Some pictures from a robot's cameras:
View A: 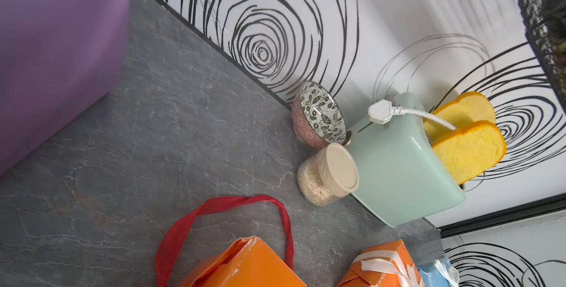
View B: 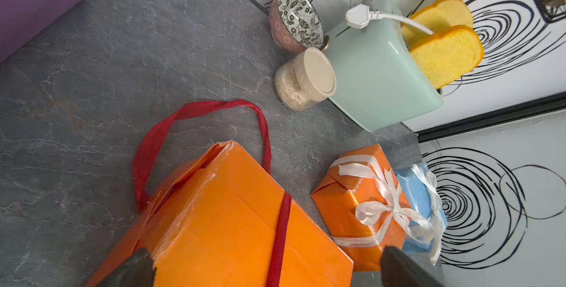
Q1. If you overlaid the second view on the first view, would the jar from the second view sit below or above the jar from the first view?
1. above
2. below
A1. 1. above

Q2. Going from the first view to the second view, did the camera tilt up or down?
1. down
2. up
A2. 1. down

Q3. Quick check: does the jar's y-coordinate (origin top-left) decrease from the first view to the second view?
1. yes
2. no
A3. 1. yes

